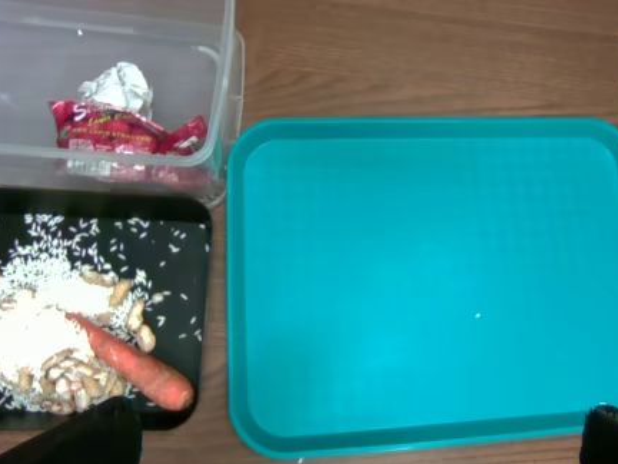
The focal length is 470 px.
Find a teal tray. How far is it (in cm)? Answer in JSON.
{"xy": [449, 314], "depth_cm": 43.0}
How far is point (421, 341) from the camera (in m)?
0.422
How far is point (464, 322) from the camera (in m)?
0.430
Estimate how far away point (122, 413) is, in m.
0.089
